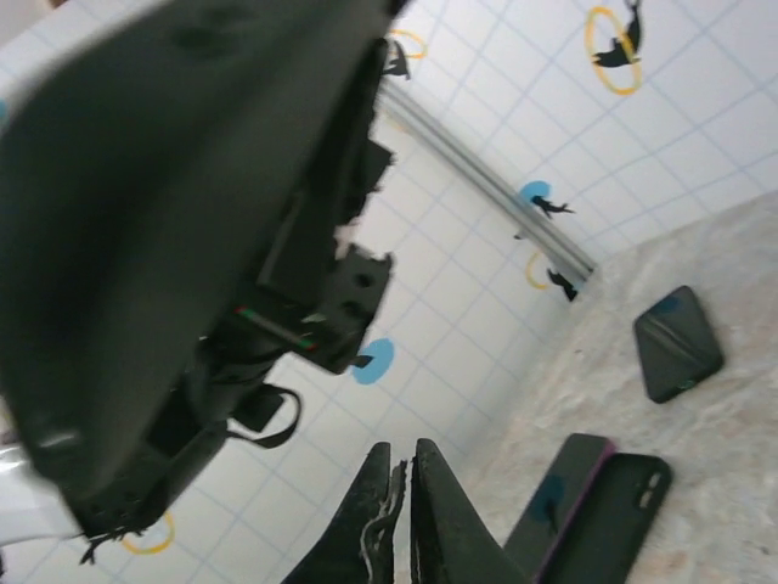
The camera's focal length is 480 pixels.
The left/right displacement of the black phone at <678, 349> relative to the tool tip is 0.266 m right.
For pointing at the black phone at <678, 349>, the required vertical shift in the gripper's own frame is down.
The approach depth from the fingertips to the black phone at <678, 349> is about 0.314 m.
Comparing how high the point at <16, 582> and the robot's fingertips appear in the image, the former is lower.
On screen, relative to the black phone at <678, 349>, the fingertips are lower.
